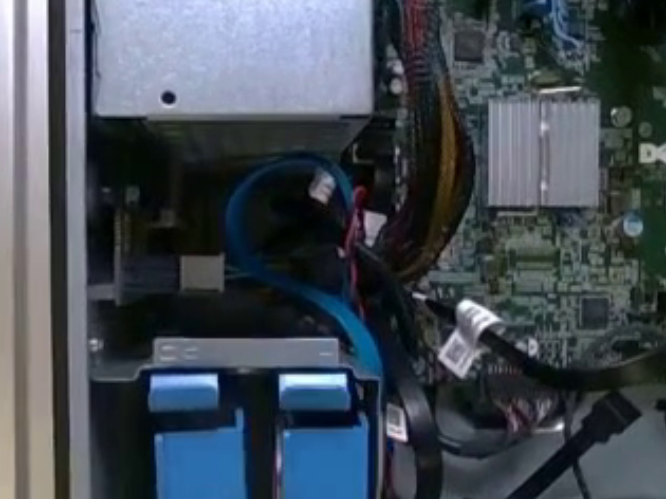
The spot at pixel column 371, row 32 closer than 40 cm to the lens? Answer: yes
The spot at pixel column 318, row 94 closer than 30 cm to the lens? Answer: yes
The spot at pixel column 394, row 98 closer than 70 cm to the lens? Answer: yes
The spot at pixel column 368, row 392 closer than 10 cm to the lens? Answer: no
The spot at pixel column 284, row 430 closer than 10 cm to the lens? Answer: no
